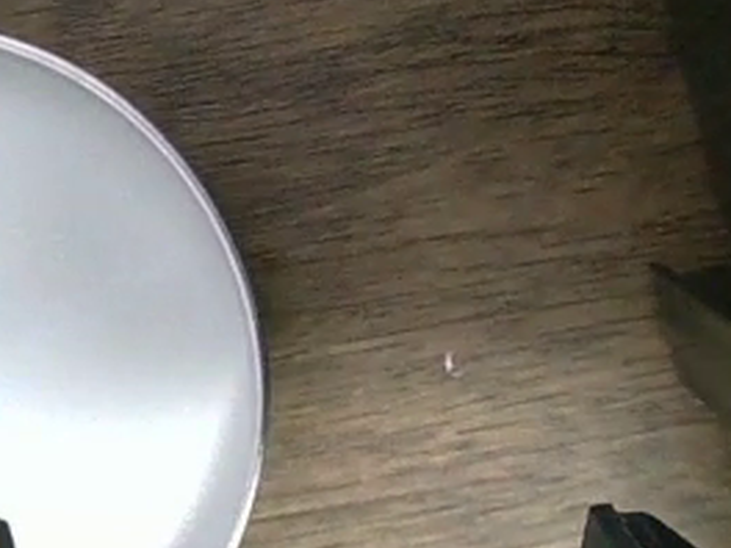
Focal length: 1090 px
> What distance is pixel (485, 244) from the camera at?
roughly 0.133 meters
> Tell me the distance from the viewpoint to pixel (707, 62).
roughly 0.124 meters
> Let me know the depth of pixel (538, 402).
roughly 0.136 meters
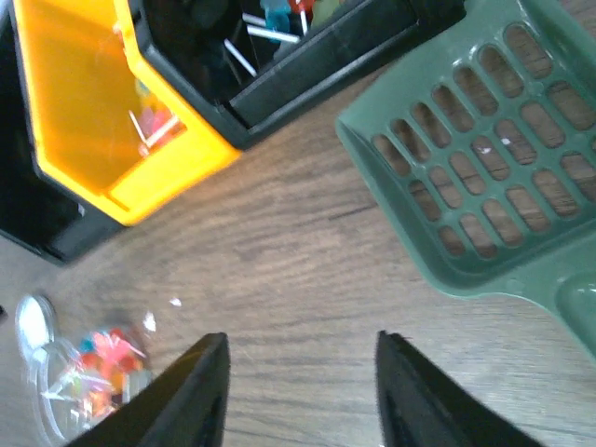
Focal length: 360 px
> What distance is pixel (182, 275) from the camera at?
roughly 0.275 meters
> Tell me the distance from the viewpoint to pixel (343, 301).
roughly 0.194 meters
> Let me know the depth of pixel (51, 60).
roughly 0.249 meters
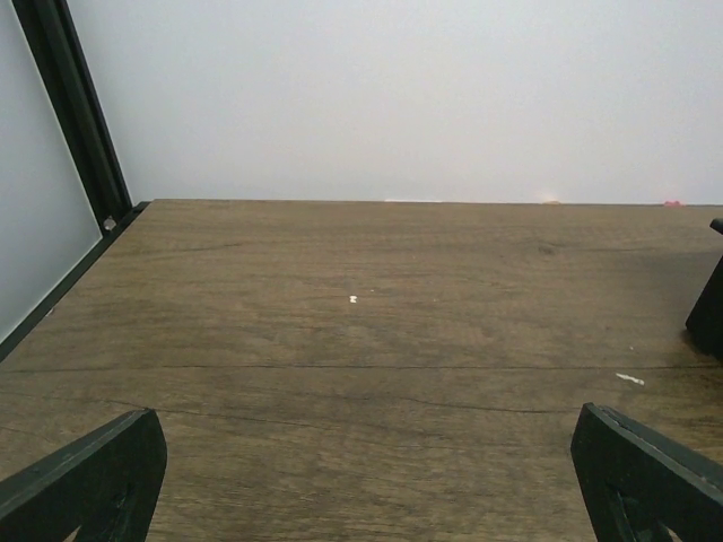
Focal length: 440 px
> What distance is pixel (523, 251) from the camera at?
roughly 0.381 meters
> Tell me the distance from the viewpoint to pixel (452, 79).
roughly 0.411 meters
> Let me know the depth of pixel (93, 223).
roughly 0.450 meters
